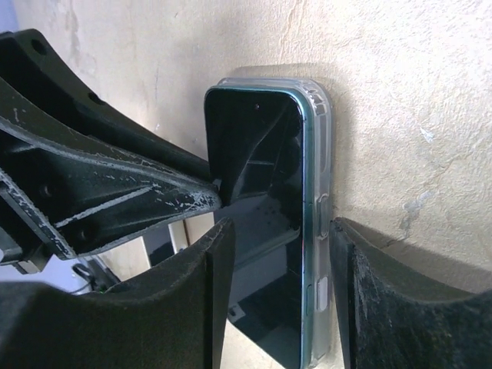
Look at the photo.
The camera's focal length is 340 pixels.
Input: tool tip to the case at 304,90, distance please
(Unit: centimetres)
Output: My estimate: 5.8 cm.
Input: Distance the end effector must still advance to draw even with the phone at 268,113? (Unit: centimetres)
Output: That'd be 3.0 cm.
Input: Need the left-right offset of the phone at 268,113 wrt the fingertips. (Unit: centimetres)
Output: I'd say 0.5 cm left.
